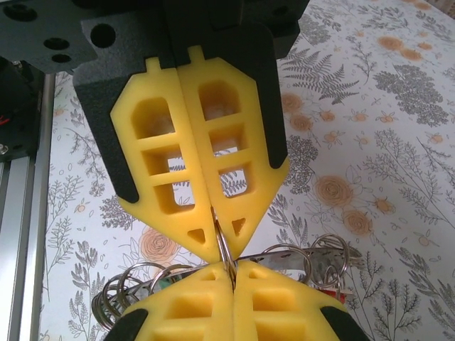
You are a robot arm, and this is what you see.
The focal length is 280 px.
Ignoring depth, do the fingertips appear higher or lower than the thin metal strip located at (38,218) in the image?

lower

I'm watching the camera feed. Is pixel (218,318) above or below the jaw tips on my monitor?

below

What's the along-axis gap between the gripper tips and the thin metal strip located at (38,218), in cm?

18.0

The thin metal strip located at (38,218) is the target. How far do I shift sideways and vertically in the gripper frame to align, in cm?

left by 20.7 / down by 10.2

